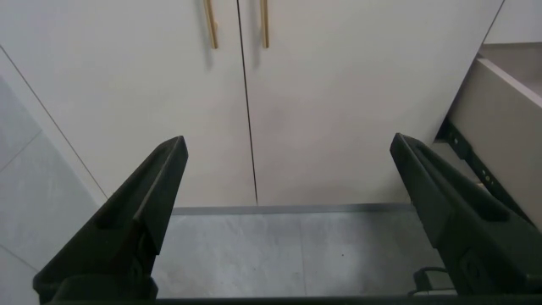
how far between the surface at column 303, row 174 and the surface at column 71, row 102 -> They're about 0.524 m apart.
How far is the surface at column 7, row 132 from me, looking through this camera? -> The surface at column 7, row 132 sits about 0.495 m away.
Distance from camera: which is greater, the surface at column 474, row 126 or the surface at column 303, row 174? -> My answer is the surface at column 303, row 174.
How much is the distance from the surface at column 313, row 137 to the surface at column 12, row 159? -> Roughly 0.591 m in a straight line.
